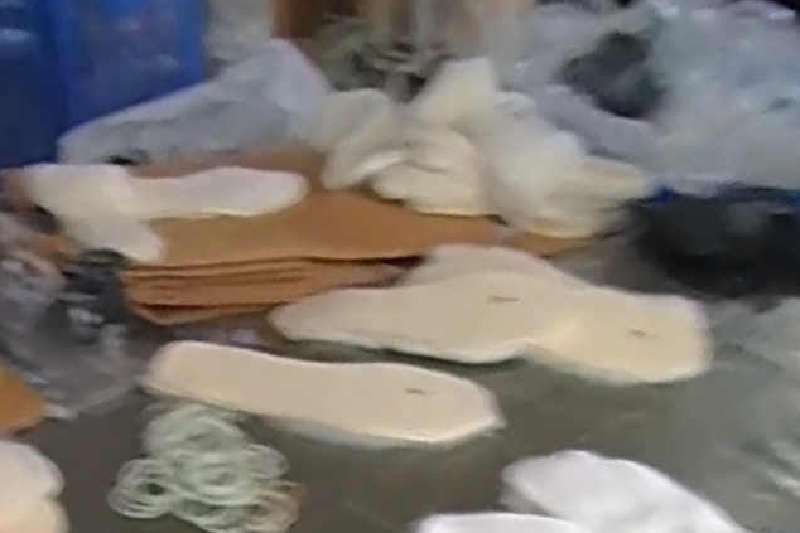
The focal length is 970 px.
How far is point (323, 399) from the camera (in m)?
0.81
